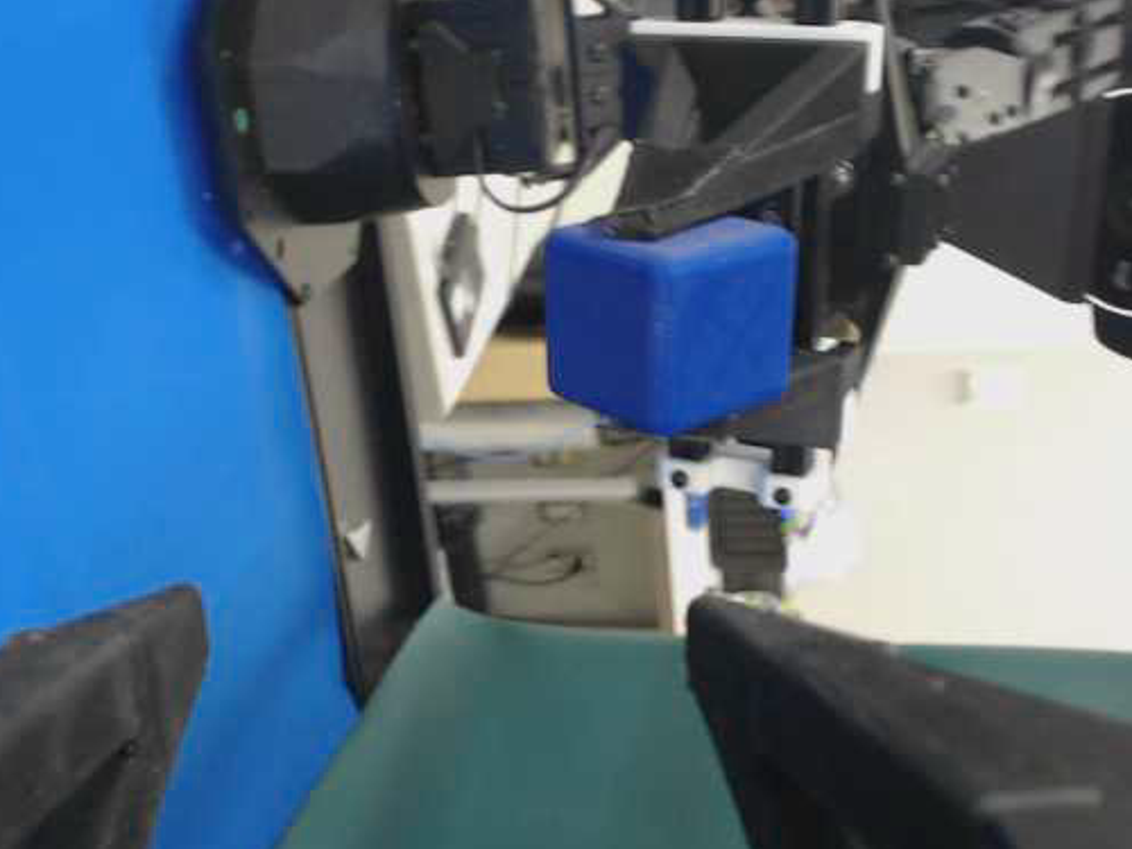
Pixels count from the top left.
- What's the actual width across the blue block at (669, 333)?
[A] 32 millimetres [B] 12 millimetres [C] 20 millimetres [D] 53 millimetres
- D
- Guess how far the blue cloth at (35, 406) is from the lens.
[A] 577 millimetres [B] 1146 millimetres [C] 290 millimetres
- A
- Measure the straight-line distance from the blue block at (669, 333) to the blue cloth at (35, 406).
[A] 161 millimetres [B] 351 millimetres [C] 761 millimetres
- B
